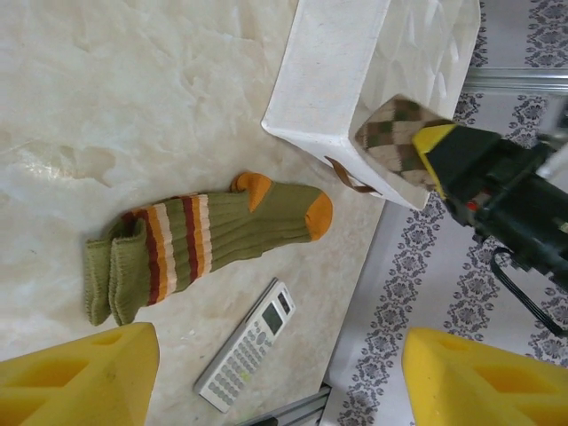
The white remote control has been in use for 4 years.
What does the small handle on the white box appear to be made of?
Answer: Brown leather or a similar material
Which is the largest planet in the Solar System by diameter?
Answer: Jupiter is the largest planet in the Solar System by diameter.
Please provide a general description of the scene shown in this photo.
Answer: A green striped pair of socks and a white remote control lie on a pale marbled surface near a white box. A black and yellow robotic gripper is beside the box with a brown and tan checkered item, and patterned wallpaper is visible behind it.
Please tell me the depth of pixel x=141, y=146 as seen from the camera. No need to be exact.
Answer: Around 28 cm.
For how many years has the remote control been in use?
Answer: The remote control has been in use for 4 years.
What is the depth value of the argyle sock near x=392, y=134? No need to be exact.
Answer: Around 33 cm.
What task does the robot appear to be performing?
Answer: Putting socks into a box
Pixel x=546, y=353 — depth? No need to be exact.
Answer: Around 58 cm.
